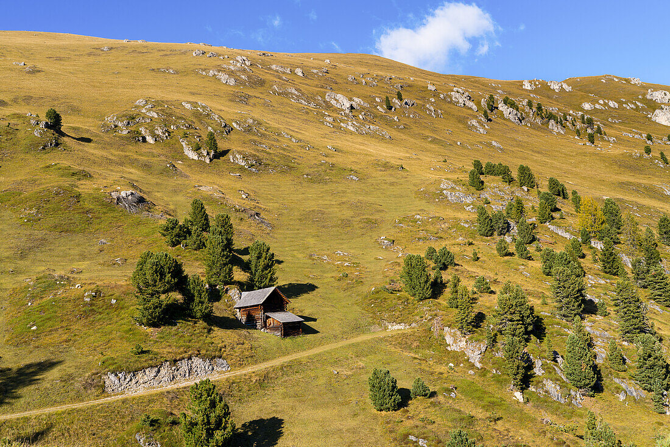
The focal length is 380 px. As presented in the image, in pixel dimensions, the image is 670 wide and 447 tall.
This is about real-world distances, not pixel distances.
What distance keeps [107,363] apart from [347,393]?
101ft

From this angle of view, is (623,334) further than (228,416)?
Yes

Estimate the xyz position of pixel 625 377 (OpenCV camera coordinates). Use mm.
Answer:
(40935, 21646, 53781)

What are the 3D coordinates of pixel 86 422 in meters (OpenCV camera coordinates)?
(-25.39, 20.35, 39.09)

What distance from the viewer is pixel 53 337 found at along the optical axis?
52.2 metres

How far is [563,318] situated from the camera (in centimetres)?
6688

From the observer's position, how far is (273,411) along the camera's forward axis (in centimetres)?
4678

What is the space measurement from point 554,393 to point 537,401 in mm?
2972

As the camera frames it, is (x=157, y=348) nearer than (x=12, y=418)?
No

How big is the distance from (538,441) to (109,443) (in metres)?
44.7

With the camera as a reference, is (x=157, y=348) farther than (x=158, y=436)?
Yes

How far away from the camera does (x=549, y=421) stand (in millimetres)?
46094

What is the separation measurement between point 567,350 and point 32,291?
3210 inches

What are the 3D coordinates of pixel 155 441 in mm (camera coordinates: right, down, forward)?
(-18293, 22269, 38969)

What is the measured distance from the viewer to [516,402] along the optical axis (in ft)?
163

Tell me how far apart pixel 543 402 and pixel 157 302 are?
54879mm

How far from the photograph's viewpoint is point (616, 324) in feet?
222

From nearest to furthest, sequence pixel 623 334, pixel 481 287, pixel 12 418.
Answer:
pixel 12 418 → pixel 623 334 → pixel 481 287

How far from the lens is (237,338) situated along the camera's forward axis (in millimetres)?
60906

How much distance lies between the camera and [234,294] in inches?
2906

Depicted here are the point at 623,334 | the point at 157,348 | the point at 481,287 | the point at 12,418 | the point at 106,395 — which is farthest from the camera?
the point at 481,287

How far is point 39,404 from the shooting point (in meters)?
40.6

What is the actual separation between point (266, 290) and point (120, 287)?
945 inches
